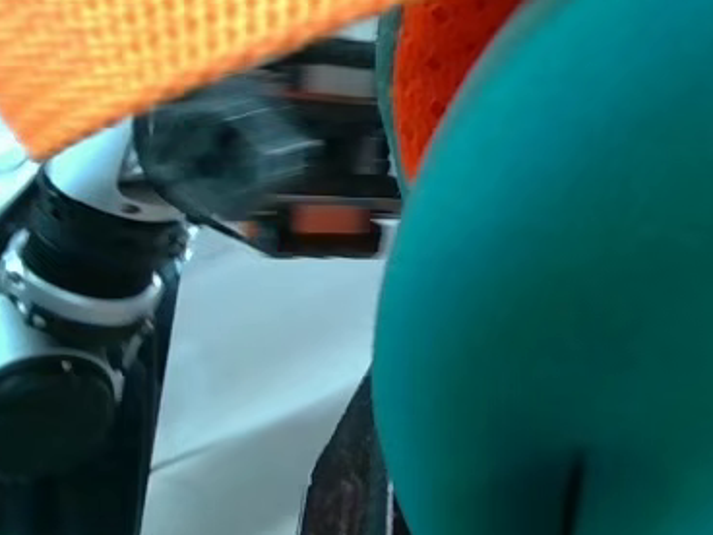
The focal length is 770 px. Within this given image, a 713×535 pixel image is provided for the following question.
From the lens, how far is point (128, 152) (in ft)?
0.940

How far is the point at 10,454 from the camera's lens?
1.101 ft

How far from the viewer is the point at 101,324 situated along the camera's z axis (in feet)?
1.078

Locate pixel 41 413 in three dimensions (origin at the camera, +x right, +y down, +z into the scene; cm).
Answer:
(-12.9, 6.0, 33.0)

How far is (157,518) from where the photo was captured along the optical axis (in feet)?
1.259

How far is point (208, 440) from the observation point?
0.429 metres

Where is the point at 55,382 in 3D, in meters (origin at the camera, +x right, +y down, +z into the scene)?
(-0.122, 0.046, 0.325)

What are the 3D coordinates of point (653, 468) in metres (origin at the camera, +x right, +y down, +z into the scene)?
(0.022, 0.015, 0.055)

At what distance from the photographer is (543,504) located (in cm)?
5.7

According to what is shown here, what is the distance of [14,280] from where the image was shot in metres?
0.319

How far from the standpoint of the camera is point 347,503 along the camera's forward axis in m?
0.068

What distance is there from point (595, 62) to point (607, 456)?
0.029 meters

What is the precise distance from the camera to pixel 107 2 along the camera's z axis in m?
0.055
